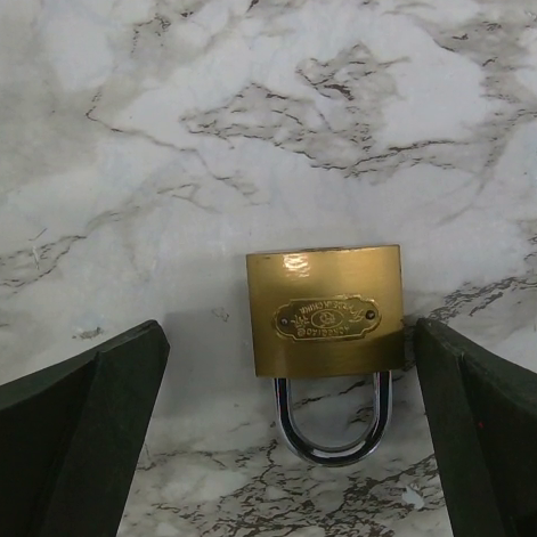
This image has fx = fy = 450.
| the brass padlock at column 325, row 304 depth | 13.5 centimetres |
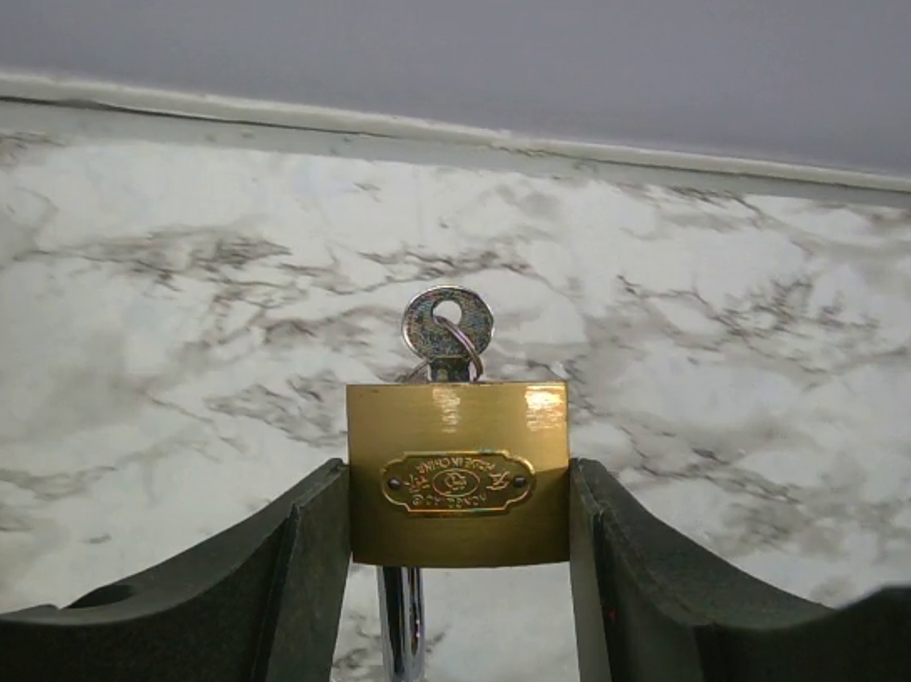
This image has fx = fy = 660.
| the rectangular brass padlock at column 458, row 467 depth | 13.6 centimetres |
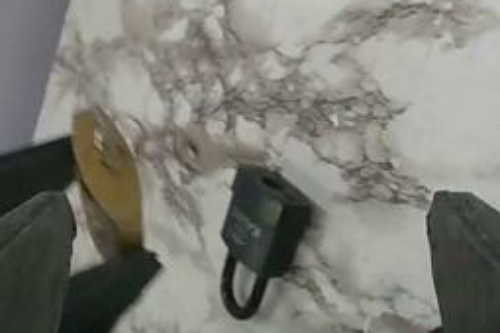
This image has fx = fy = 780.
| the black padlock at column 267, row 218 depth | 43.3 centimetres |
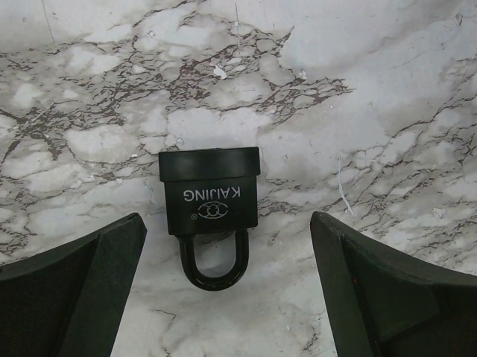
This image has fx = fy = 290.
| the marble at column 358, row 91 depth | 20.2 centimetres |
